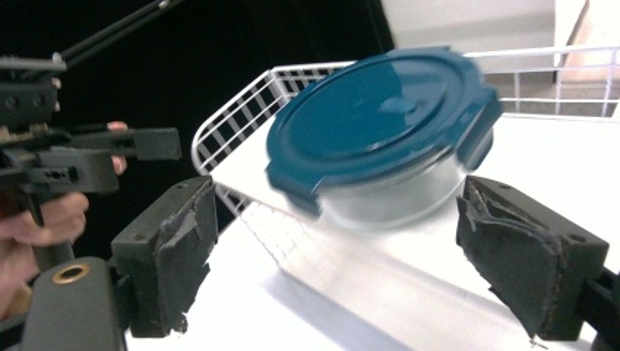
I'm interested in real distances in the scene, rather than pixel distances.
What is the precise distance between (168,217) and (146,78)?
950 mm

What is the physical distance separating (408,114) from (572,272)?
143 mm

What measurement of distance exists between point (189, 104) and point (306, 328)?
78.5 centimetres

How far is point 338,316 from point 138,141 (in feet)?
1.009

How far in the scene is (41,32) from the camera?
726 mm

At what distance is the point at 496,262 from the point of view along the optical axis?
0.079m

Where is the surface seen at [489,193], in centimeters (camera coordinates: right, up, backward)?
(4.7, -0.5, -8.2)

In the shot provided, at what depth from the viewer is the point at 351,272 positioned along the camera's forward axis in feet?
1.396

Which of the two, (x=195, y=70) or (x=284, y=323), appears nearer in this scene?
(x=284, y=323)

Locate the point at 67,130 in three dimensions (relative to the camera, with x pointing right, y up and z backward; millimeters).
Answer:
(-190, 35, -248)

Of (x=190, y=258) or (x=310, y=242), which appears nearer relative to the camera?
(x=190, y=258)

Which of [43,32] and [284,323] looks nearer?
[284,323]

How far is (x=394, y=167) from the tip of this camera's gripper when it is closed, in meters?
0.067

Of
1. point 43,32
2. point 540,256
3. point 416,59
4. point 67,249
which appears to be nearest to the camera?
point 540,256

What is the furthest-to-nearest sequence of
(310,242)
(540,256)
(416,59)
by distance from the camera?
1. (310,242)
2. (416,59)
3. (540,256)

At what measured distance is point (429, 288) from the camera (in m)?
0.367

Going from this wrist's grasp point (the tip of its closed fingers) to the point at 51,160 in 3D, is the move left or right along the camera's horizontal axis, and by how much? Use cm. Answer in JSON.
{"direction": "left", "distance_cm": 15.4}

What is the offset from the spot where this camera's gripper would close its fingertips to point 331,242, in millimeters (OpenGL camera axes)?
(24, -93, -363)

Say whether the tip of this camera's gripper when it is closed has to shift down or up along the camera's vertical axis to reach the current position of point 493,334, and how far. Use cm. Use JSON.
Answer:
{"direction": "down", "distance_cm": 14.9}

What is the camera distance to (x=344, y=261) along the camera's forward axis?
0.442m

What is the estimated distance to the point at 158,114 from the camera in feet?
3.026

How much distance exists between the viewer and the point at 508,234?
0.240 feet

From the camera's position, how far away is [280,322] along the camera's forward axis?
42.7 centimetres

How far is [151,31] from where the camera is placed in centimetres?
84.9

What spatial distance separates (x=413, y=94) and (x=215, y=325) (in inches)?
16.79

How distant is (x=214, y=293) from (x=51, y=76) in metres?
0.376

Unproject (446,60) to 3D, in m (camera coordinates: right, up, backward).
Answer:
(0.094, 0.079, -0.217)
